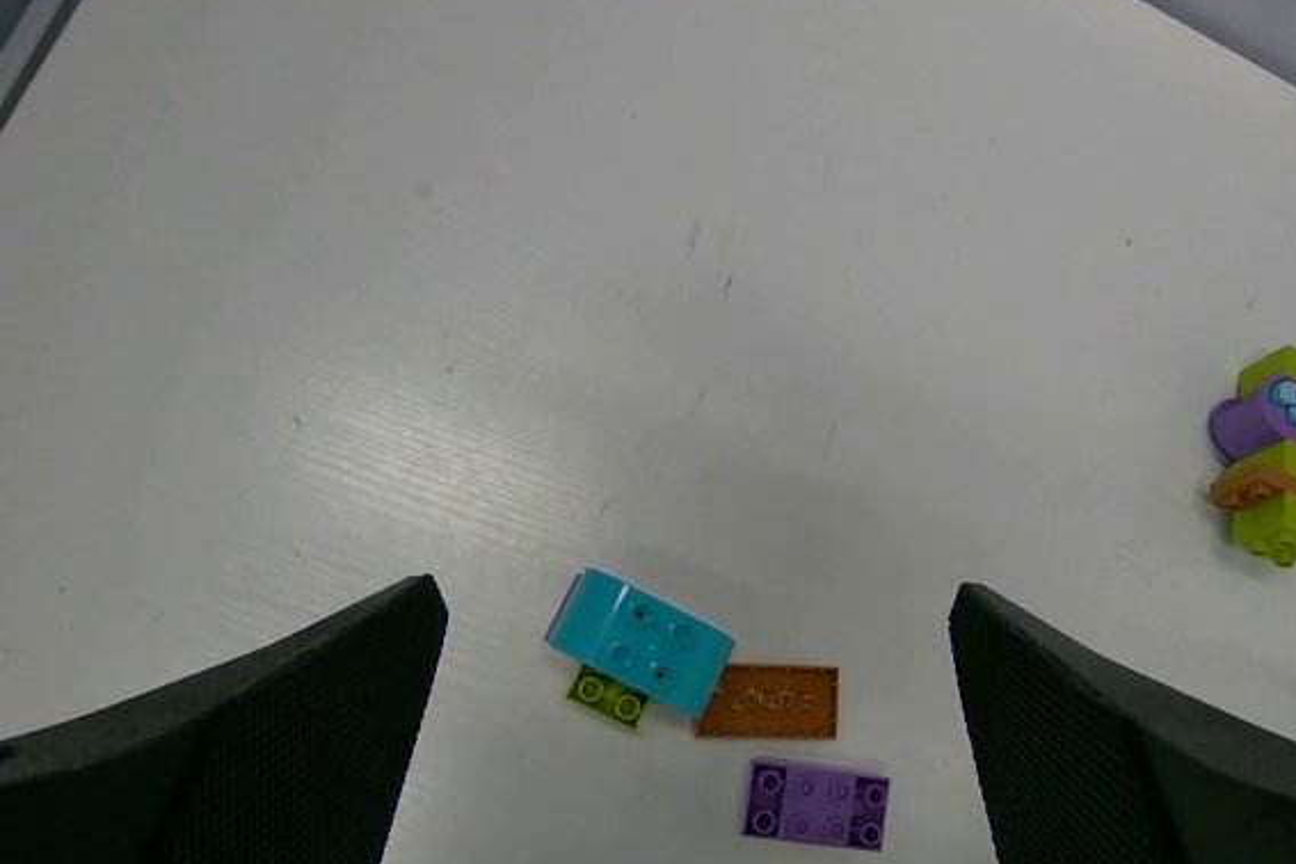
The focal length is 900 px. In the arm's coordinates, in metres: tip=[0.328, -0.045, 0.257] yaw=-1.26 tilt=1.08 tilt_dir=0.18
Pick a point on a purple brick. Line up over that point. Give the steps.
Purple brick: pixel (801, 803)
Spot straight below the gripper: (598, 627)
Error right in the image ≈ 0.094 m
Error up in the image ≈ -0.071 m
Image right, in the arm's axes = (cos(yaw), sin(yaw)) = (cos(-1.26), sin(-1.26)) = (0.306, -0.952)
Image up, in the arm's axes = (-sin(yaw), cos(yaw)) = (0.952, 0.306)
Move = error right · image right + error up · image up = 0.094 · (0.306, -0.952) + (-0.071) · (0.952, 0.306) = (-0.039, -0.111) m
Goal = tip + move = (0.328, -0.045) + (-0.039, -0.111) = (0.289, -0.156) m
Distance to move = √((-0.039)² + (-0.111)²) = 0.118 m
Lined up to begin with (within 0.02 m)? 0.118 ≥ 0.02, so no
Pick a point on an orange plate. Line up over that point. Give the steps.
Orange plate: pixel (764, 700)
Spot straight below the gripper: (598, 627)
Error right in the image ≈ 0.080 m
Error up in the image ≈ -0.028 m
Image right, in the arm's axes = (cos(yaw), sin(yaw)) = (cos(-1.26), sin(-1.26)) = (0.306, -0.952)
Image up, in the arm's axes = (-sin(yaw), cos(yaw)) = (0.952, 0.306)
Move = error right · image right + error up · image up = 0.080 · (0.306, -0.952) + (-0.028) · (0.952, 0.306) = (-0.002, -0.085) m
Goal = tip + move = (0.328, -0.045) + (-0.002, -0.085) = (0.326, -0.130) m
Distance to move = √((-0.002)² + (-0.085)²) = 0.085 m
Lined up to begin with (within 0.02 m)? 0.085 ≥ 0.02, so no
